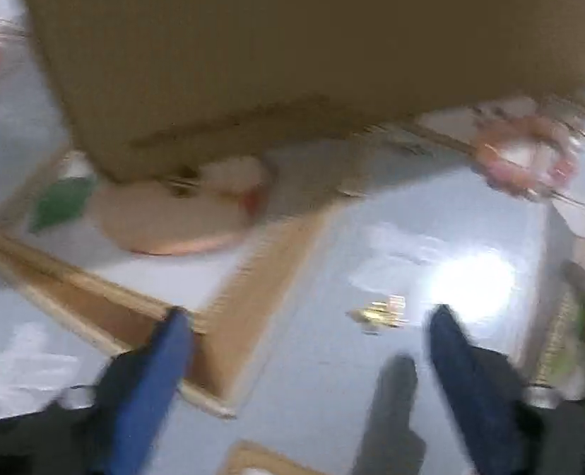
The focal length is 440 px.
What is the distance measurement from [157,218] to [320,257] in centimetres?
6.5

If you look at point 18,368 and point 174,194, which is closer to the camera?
point 18,368

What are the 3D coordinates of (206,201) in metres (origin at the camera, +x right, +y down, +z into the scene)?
(-0.034, -0.014, 0.169)

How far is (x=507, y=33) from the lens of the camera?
0.162 meters

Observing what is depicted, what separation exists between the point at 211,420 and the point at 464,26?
0.569 feet

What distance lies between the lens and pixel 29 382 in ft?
0.417

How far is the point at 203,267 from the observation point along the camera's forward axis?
0.153 m

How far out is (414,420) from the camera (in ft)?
0.412

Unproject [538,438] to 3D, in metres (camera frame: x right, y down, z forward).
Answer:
(0.046, 0.040, 0.067)

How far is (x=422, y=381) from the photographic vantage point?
132 mm

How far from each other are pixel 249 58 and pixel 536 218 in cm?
13.4

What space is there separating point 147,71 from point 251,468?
130mm

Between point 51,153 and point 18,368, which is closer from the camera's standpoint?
point 18,368

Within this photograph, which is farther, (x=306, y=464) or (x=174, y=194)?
(x=174, y=194)

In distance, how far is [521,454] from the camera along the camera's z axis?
0.212ft

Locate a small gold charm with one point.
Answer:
(379, 311)

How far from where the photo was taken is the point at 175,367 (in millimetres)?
109

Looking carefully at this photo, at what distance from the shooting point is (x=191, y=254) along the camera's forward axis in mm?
156
